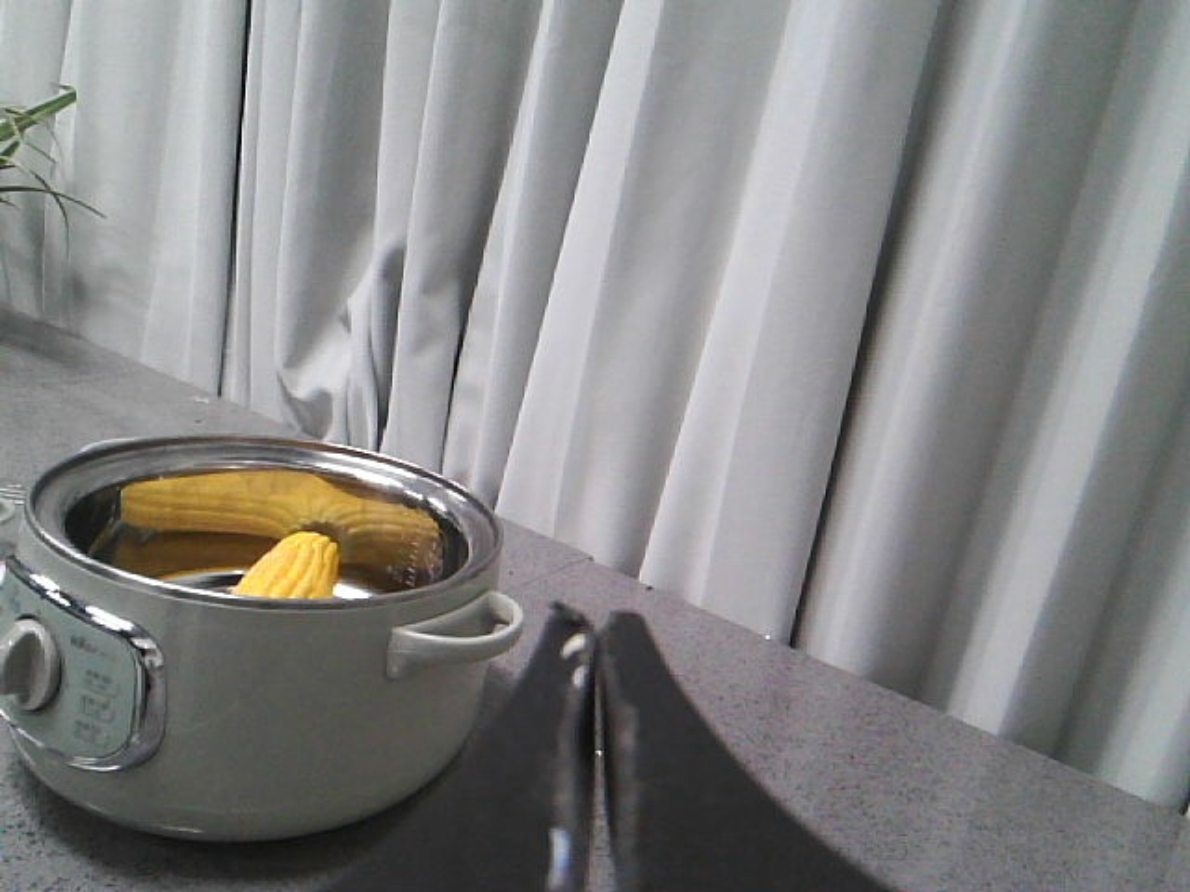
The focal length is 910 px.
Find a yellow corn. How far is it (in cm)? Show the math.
Position in the image: (292, 567)
Edges: (251, 564), (339, 564)
Span in the image = 339 - 251 = 88 px
Physical span ≈ 4.9 cm
Distance from the camera = focal length × physical span / span in the image = 910 × 4.9 / 88 = 50.7 cm
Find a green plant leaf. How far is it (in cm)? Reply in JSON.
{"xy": [41, 112], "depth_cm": 123.2}
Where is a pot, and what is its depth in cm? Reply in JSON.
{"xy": [281, 725], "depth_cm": 39.4}
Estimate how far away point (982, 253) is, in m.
0.67
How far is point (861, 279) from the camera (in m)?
0.73
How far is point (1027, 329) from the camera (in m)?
0.69
